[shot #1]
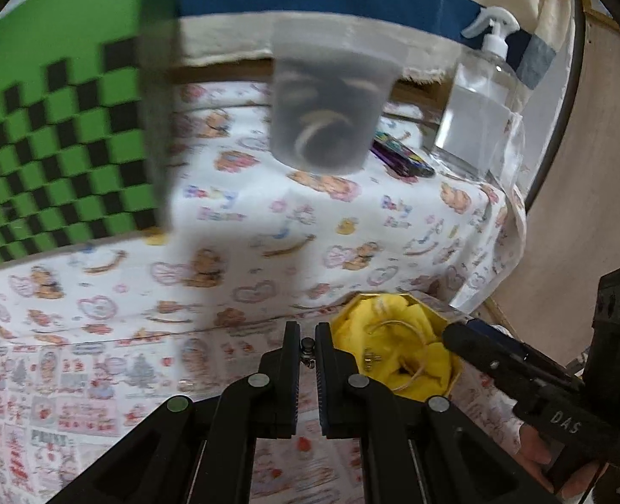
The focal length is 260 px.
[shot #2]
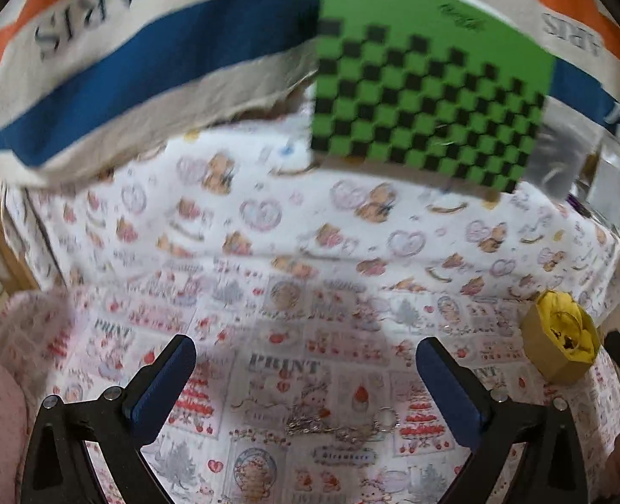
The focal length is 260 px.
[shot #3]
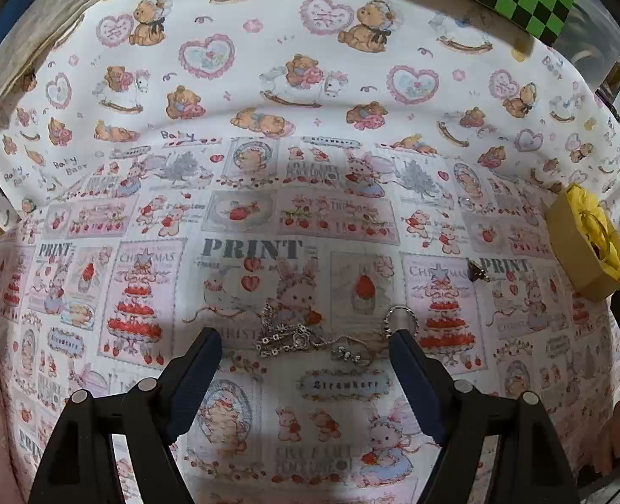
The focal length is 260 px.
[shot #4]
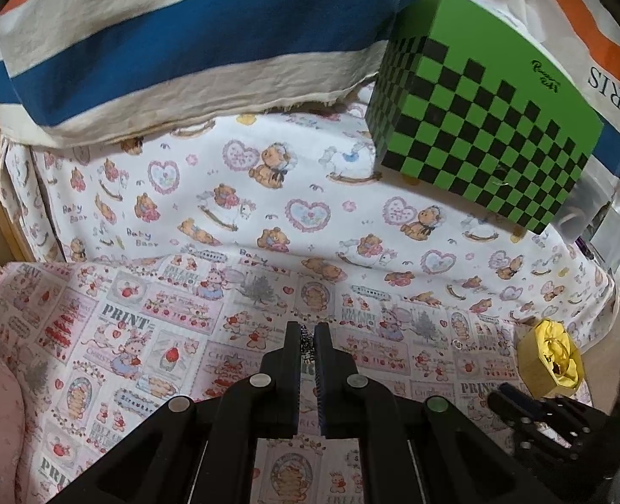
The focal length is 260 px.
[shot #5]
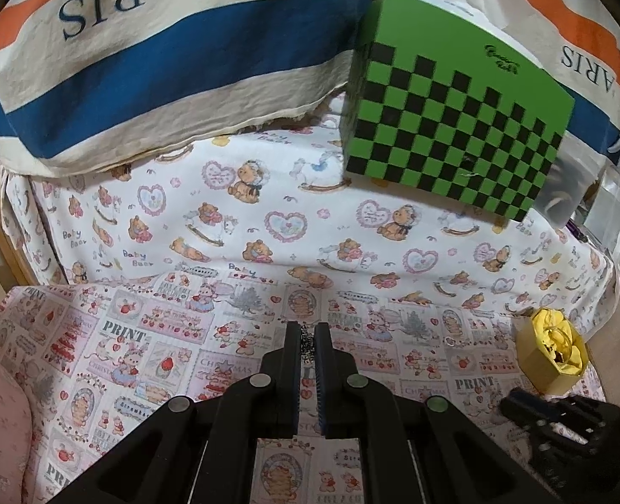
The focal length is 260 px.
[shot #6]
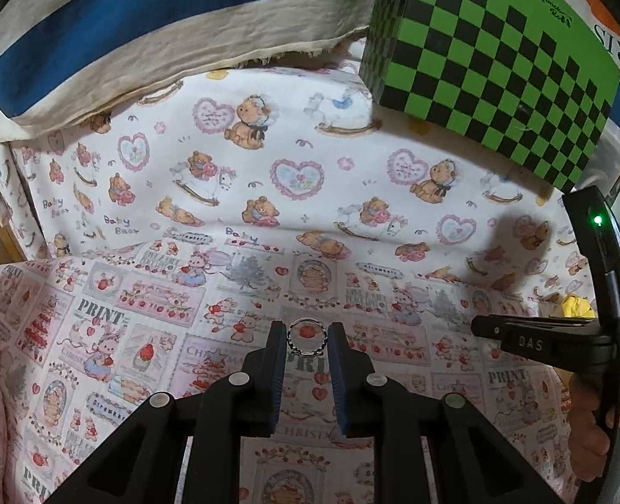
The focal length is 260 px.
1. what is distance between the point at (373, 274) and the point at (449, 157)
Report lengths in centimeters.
about 11.6cm
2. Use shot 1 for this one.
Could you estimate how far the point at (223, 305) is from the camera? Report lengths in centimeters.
about 20.6cm
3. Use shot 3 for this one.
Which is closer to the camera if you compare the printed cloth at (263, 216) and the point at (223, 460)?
the point at (223, 460)
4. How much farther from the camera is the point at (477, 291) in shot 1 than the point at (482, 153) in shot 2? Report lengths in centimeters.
21.1cm
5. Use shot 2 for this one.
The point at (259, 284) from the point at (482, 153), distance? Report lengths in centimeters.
about 23.1cm
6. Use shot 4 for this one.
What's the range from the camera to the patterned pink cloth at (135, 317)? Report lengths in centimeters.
about 18.7cm
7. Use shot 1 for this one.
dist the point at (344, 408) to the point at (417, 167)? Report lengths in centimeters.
about 19.6cm
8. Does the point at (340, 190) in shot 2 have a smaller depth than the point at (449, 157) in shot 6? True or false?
false
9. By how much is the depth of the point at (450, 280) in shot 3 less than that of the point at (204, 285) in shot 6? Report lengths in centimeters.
4.4cm
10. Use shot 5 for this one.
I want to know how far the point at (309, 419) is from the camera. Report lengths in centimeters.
about 16.3cm
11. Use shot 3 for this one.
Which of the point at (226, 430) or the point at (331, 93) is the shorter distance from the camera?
the point at (226, 430)
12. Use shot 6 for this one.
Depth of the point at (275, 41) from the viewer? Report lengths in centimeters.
about 13.4cm
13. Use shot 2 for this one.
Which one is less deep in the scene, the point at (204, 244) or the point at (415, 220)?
the point at (415, 220)
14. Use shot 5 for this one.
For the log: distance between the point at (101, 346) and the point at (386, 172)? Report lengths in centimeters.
about 28.5cm
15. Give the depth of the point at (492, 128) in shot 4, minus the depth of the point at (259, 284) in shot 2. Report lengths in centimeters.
-13.2cm
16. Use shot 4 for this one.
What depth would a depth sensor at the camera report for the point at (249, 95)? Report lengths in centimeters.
about 16.4cm
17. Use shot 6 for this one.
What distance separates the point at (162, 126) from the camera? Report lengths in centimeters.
about 14.8cm
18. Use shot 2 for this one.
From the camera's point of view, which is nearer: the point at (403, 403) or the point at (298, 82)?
the point at (403, 403)
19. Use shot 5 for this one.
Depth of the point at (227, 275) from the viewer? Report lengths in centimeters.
about 27.1cm
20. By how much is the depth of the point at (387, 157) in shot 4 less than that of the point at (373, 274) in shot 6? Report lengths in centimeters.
6.5cm
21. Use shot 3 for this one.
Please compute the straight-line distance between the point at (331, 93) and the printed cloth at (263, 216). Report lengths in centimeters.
about 9.4cm
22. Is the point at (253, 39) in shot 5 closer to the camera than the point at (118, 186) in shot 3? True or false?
true
